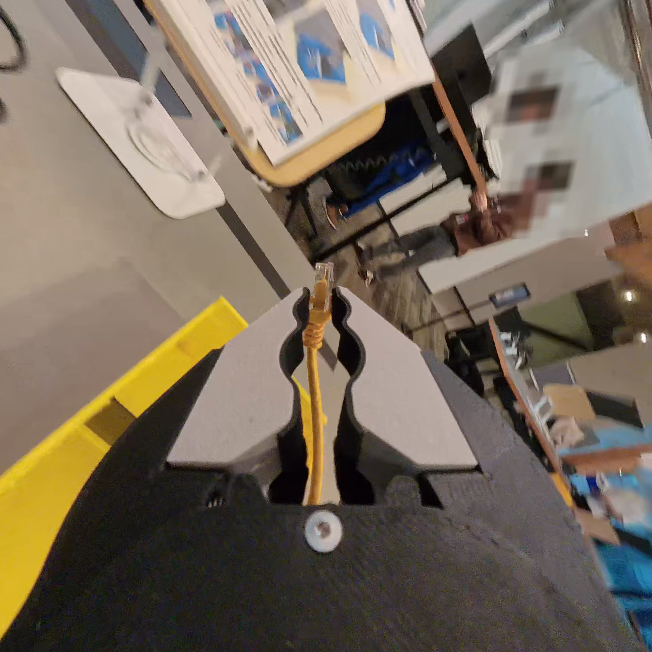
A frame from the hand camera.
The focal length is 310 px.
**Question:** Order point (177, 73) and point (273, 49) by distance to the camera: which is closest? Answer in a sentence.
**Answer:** I'd say point (273, 49).

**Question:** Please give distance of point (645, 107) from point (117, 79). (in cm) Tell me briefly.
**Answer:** Estimated: 494.5 cm.

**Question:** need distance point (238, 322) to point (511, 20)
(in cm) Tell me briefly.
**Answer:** Around 470.5 cm, point to point.

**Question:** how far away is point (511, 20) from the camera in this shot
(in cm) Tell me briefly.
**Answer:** 316.4 cm.

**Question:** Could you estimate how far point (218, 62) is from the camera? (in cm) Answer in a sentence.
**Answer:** Its depth is about 37.2 cm.

